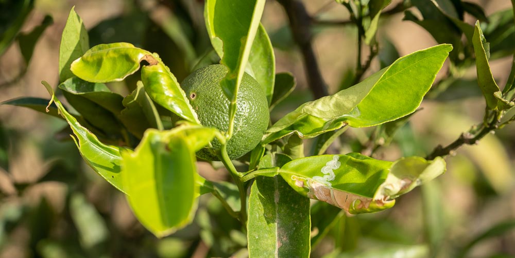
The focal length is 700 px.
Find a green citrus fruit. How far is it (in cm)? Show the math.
Position in the image: (219, 110)
Endpoints: (196, 70), (256, 145)
Apparent span = √((256 - 196)² + (145 - 70)²) = 96 px
Real span ≈ 4.3 cm
Depth = focal length × real span / apparent span = 700 × 4.3 / 96 = 31.4 cm
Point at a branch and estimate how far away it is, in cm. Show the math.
Position in the image: (465, 139)
Endpoints: (427, 159), (498, 121)
Apparent span = √((498 - 427)² + (159 - 121)²) = 81 px
Real span ≈ 4.2 cm
Depth = focal length × real span / apparent span = 700 × 4.2 / 81 = 36.3 cm
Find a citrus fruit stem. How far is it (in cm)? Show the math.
Position in the image: (238, 183)
Endpoints: (223, 145), (246, 227)
Apparent span = √((246 - 223)² + (227 - 145)²) = 85 px
Real span ≈ 3.9 cm
Depth = focal length × real span / apparent span = 700 × 3.9 / 85 = 32.1 cm
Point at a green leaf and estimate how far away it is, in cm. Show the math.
Position in the image: (367, 98)
Endpoints: (262, 142), (450, 49)
Apparent span = √((450 - 262)² + (142 - 49)²) = 210 px
Real span ≈ 9.3 cm
Depth = focal length × real span / apparent span = 700 × 9.3 / 210 = 31.0 cm
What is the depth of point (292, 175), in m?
0.308
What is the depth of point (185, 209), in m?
0.249
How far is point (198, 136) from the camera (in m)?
0.264
